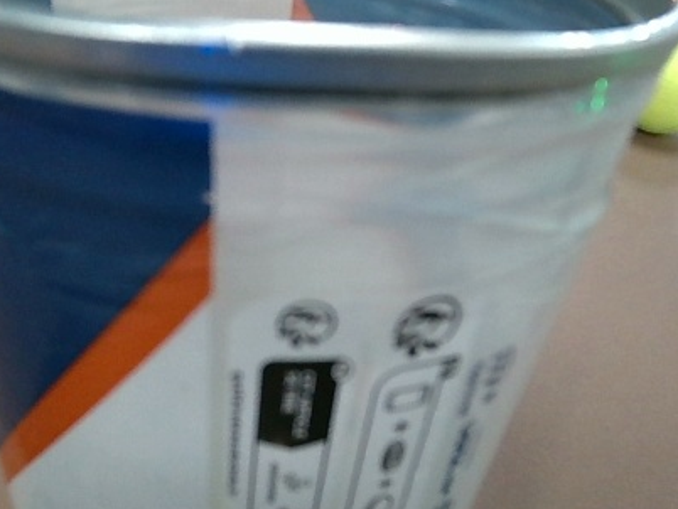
The camera is separated from the spot at pixel [22, 285] by 6.7 cm.
The estimated distance from the spot at pixel [653, 373] to the spot at pixel [134, 364] is 32.1 cm.
A straight line from the spot at pixel [191, 324] to the spot at pixel [73, 391] would be 1.8 cm long.
From the look of it, the spot at pixel [73, 391] is 7.1 cm from the camera.
Measured point to point, the spot at pixel [41, 69] and the spot at pixel [22, 285] are 2.4 cm apart.
The camera's distance to the spot at pixel [134, 364] comes out to 6.8 cm.
Out of the spot at pixel [653, 373] and the spot at pixel [16, 145], closest to the camera is the spot at pixel [16, 145].
The depth of the spot at pixel [41, 69] is 5.5 cm.
